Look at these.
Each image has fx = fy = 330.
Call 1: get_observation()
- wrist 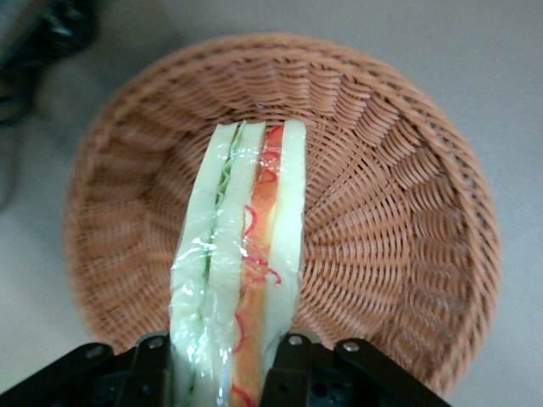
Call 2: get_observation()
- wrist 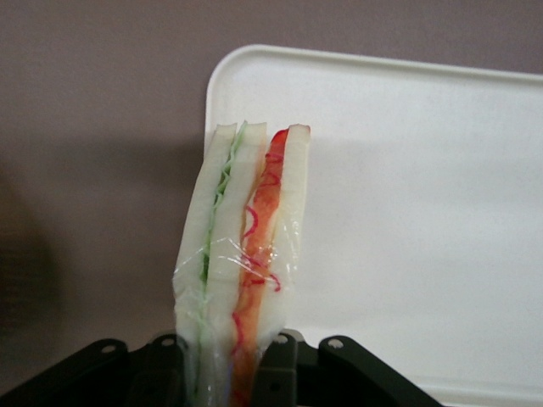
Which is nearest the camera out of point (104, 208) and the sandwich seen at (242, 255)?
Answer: I'd say the sandwich seen at (242, 255).
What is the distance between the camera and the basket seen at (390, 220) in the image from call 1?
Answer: About 230 millimetres from the camera.
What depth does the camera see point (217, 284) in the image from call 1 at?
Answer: Close to 129 millimetres.
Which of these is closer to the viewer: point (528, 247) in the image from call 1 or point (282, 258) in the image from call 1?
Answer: Point (282, 258) in the image from call 1 sits closer.
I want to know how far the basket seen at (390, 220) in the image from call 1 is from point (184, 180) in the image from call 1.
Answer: Straight line: 154 millimetres.
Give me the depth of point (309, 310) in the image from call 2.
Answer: Looks like 271 millimetres.
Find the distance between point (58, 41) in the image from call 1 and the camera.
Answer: I'd say 242 millimetres.
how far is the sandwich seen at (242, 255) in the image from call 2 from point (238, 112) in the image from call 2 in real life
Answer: About 131 millimetres, straight-line.
